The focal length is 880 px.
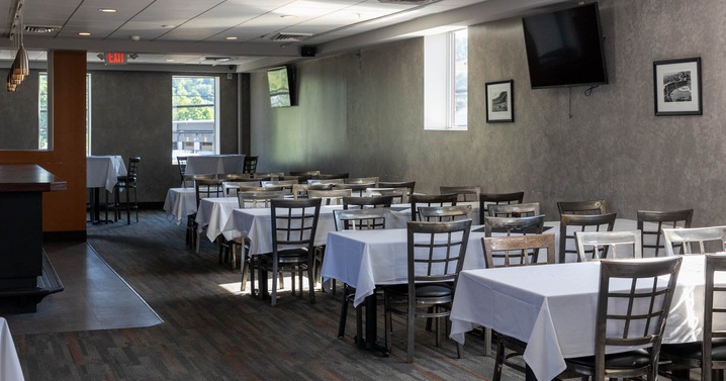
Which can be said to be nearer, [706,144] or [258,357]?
[258,357]

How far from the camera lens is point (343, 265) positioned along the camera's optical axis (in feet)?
20.8

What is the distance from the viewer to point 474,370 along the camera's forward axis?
569 centimetres

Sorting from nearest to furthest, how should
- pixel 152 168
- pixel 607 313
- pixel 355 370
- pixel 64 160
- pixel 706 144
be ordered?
pixel 607 313, pixel 355 370, pixel 706 144, pixel 64 160, pixel 152 168

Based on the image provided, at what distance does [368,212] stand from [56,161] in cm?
751

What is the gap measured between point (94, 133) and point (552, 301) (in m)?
15.7

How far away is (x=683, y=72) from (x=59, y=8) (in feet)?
22.1

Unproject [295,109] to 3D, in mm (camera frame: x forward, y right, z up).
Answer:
(16292, -1240, 1491)

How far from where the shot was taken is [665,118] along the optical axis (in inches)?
301

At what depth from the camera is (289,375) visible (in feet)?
18.3

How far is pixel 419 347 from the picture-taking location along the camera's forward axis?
20.7 ft

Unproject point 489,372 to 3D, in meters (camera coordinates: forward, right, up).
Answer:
(5.64, 0.81, -1.16)

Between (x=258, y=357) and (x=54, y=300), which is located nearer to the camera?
(x=258, y=357)

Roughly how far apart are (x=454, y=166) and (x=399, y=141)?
1.55 meters

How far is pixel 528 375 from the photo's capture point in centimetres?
413

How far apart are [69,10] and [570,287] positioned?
25.7 feet

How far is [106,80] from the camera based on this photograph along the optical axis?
18.2 metres

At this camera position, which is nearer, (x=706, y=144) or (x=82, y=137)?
(x=706, y=144)

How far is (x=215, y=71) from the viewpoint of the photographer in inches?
749

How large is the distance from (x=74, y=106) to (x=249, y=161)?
5.06 m

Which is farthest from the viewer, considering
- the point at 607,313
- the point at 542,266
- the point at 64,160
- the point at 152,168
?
the point at 152,168

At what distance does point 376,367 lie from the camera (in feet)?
19.0

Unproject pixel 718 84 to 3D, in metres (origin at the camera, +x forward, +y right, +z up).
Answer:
(7.08, 2.85, 0.85)
